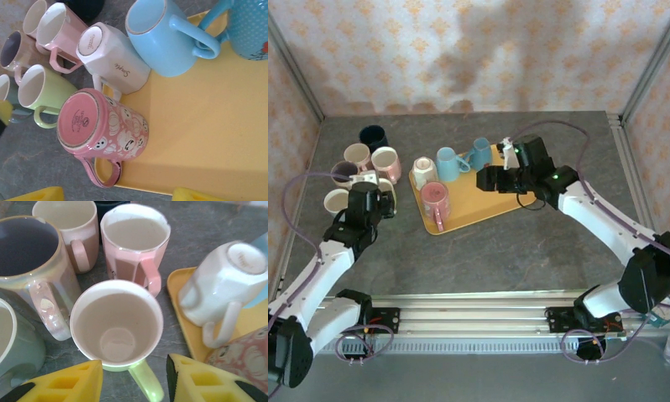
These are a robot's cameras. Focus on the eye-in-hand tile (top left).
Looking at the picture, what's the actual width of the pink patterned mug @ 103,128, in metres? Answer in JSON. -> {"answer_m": 0.128}
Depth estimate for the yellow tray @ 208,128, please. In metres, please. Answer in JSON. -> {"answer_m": 0.271}
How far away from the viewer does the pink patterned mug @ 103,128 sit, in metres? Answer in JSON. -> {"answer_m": 0.229}
